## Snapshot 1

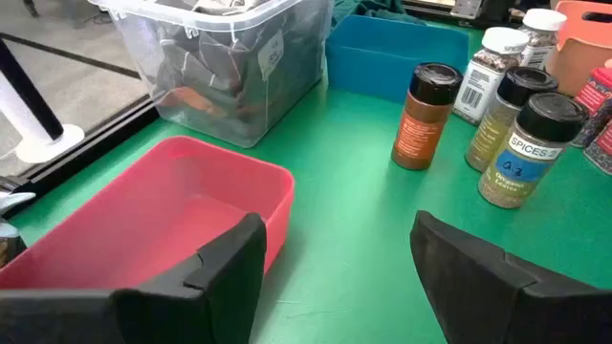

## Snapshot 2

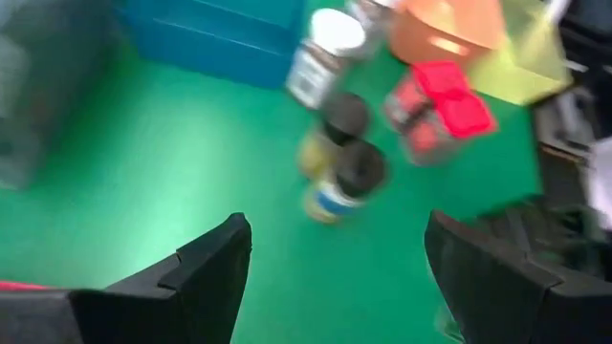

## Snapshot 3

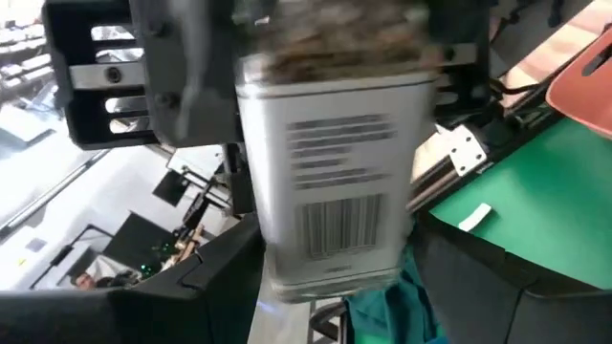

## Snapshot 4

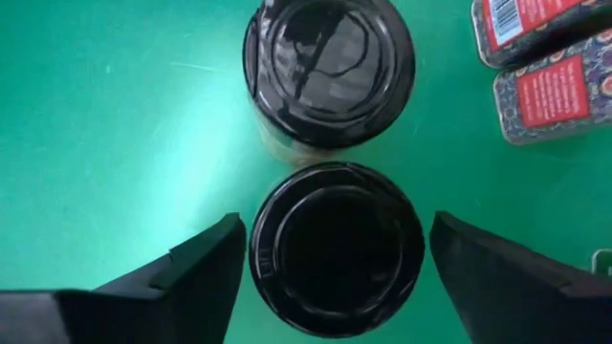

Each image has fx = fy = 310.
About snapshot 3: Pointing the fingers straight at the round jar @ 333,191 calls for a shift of 0.3 cm left and 2.3 cm up.
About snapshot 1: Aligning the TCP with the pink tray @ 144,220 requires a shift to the left.
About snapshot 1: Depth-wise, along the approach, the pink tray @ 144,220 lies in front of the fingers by 13.6 cm.
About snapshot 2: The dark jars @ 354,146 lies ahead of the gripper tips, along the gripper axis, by 14.4 cm.
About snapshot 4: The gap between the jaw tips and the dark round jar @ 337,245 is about 3.5 cm.
